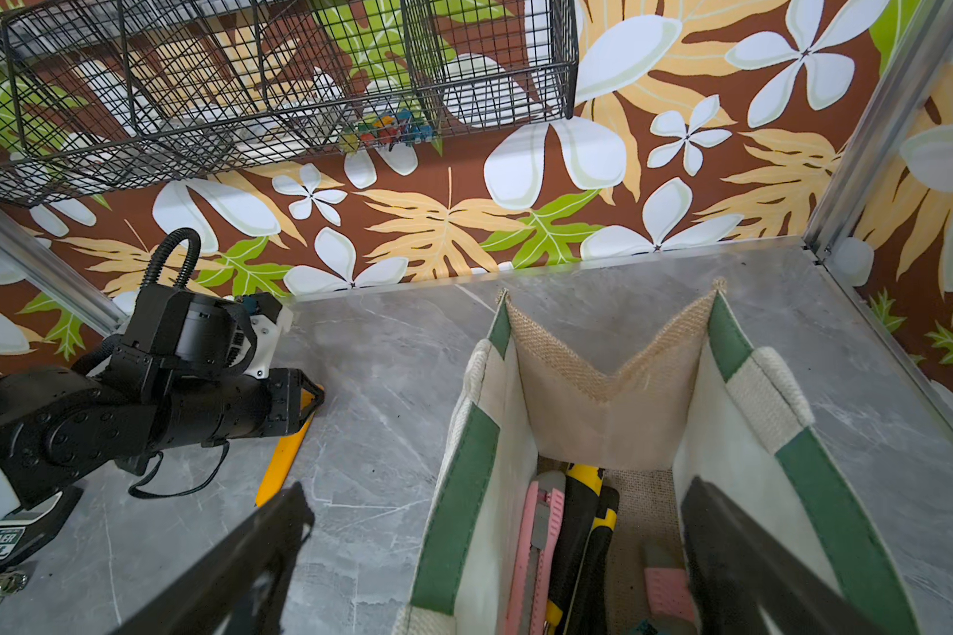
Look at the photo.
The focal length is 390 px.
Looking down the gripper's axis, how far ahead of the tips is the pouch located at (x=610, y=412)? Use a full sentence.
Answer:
The pouch located at (x=610, y=412) lies ahead of the gripper tips, along the gripper axis, by 0.119 m.
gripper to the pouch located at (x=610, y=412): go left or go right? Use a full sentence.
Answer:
In this image, the pouch located at (x=610, y=412) sits on the gripper's right.
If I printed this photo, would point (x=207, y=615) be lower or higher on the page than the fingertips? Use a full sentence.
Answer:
In the photo, point (x=207, y=615) appears lower than the fingertips.
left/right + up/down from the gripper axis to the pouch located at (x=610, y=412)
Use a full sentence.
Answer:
In gripper coordinates, pointing the fingers straight at the pouch located at (x=610, y=412) calls for a shift of 0.076 m to the right and 0.081 m down.
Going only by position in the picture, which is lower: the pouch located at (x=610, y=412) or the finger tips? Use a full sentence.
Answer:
In the picture, the finger tips appear lower than the pouch located at (x=610, y=412).
